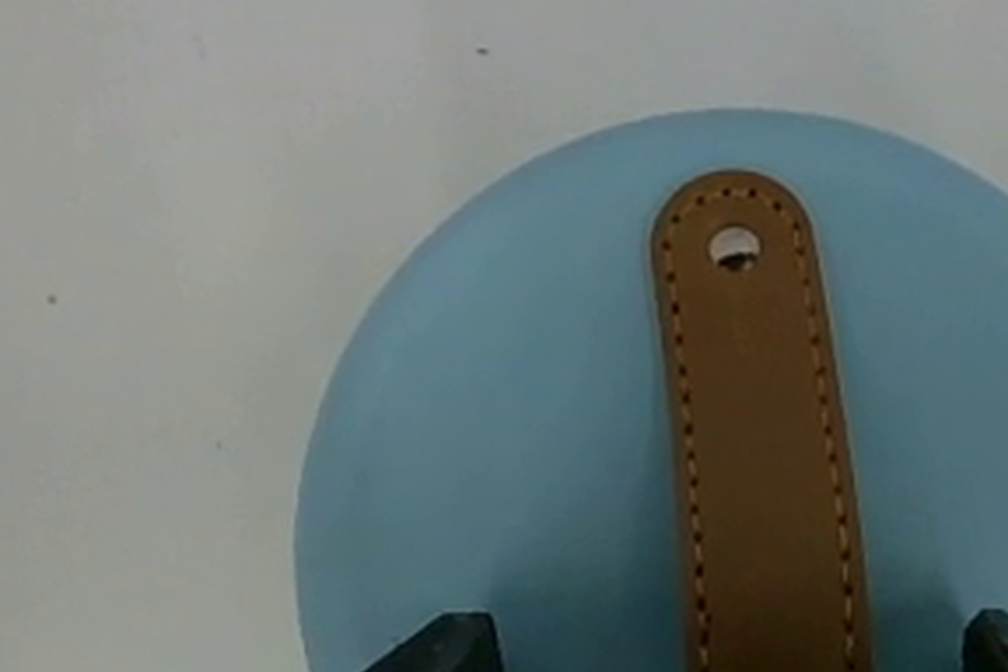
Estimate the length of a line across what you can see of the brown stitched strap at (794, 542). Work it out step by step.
Actual size ~ 1.9 cm
Endpoints: (680, 542), (859, 542)
Size in the image = 859 - 680 = 179 px
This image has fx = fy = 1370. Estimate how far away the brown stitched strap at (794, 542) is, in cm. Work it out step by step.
Depth = focal length * actual size / size in the image = 1370 * 1.9 / 179 = 14.5 cm
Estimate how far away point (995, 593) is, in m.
0.15
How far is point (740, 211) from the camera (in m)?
0.16
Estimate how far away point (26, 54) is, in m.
0.33
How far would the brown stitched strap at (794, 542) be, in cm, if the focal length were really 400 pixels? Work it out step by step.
Depth = focal length * actual size / size in the image = 400 * 1.9 / 179 = 4.2 cm
